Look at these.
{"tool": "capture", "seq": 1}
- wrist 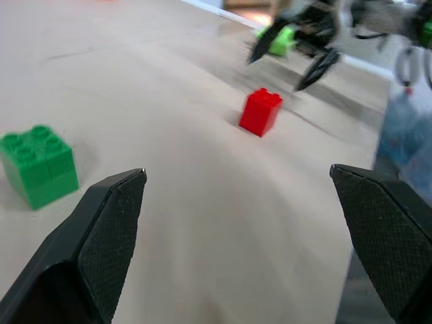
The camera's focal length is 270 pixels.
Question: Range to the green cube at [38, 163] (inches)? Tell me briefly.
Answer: Estimated at 6.1 inches.

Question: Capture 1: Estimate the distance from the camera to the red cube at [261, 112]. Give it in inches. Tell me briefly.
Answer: Roughly 10.9 inches.

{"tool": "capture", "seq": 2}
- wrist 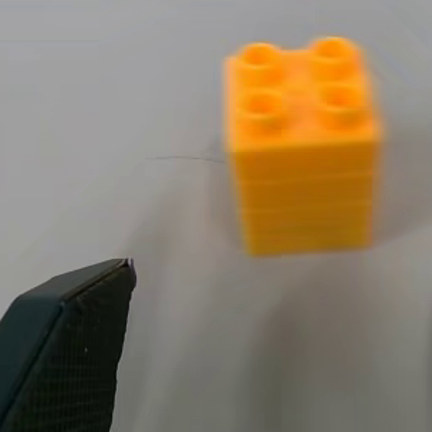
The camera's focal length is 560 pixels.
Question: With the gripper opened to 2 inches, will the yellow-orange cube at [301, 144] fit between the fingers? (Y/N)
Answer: Y

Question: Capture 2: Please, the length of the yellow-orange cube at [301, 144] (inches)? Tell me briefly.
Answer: Around 1.9 inches long.

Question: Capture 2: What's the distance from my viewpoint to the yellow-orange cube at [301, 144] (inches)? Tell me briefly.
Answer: Approximately 4.4 inches.

